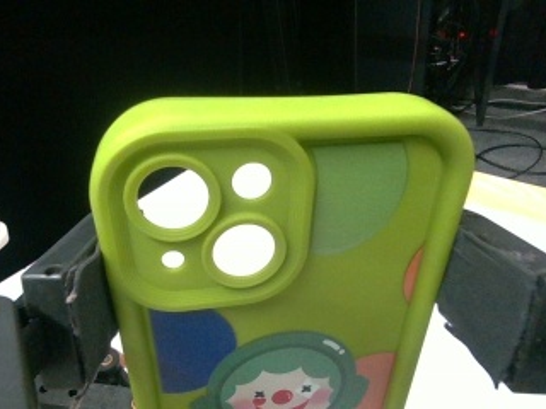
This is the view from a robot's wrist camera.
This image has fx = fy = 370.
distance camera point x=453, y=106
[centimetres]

185.2 centimetres

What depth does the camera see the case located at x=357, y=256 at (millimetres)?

81 millimetres

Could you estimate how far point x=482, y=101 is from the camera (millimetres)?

1495 millimetres

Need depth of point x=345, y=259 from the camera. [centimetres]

8.1 centimetres

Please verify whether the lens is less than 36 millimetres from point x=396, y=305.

no

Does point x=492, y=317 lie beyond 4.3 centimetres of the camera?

yes

